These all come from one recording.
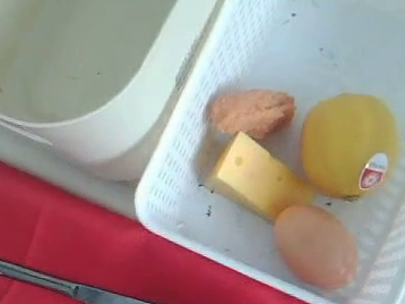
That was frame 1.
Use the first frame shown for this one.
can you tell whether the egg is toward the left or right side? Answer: right
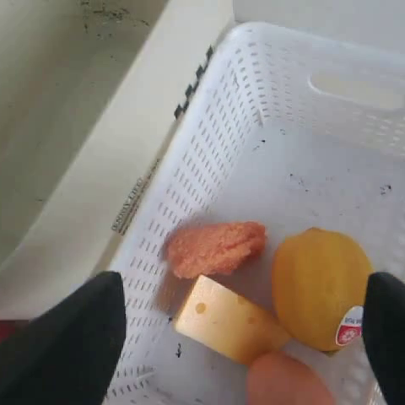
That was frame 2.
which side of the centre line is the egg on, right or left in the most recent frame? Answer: right
